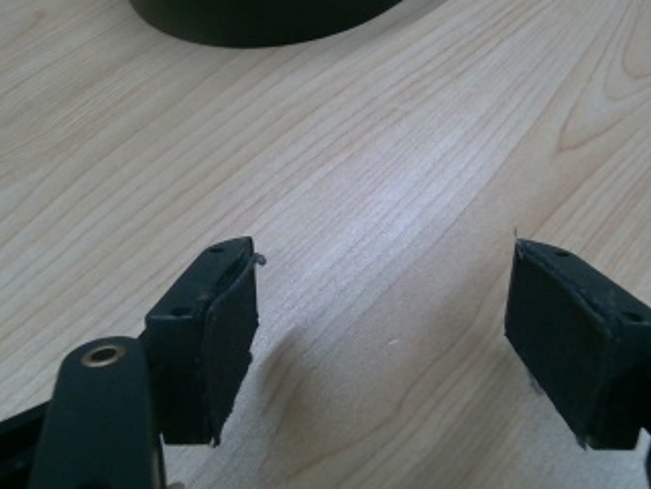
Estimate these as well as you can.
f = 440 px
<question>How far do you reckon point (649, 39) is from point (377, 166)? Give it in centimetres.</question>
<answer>That's roughly 11.9 cm.</answer>
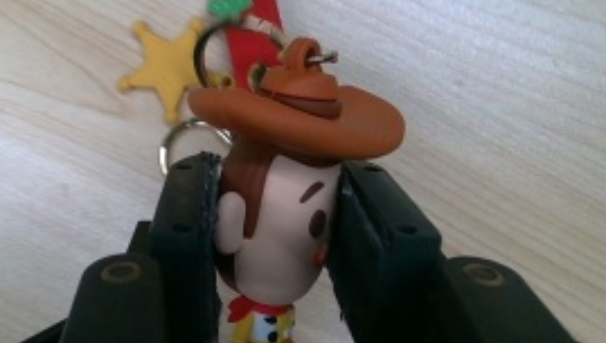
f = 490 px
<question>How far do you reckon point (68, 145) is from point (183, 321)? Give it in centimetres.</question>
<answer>That's roughly 8.3 cm.</answer>
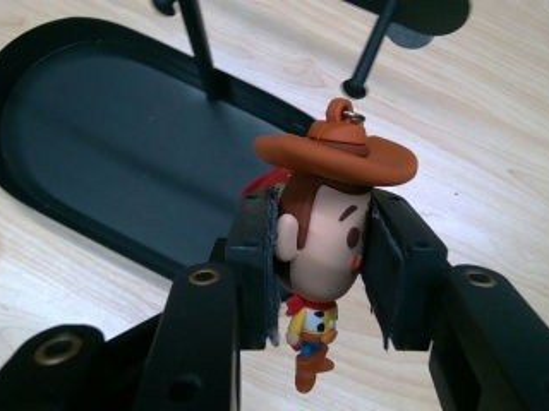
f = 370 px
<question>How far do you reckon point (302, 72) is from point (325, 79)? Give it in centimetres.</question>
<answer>That's roughly 2.0 cm.</answer>
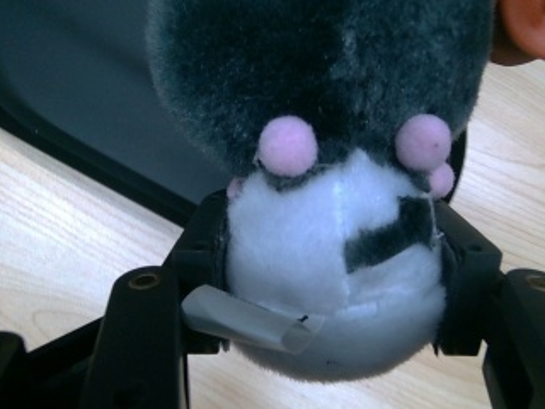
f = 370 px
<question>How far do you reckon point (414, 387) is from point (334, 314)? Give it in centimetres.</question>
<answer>That's roughly 19.9 cm.</answer>
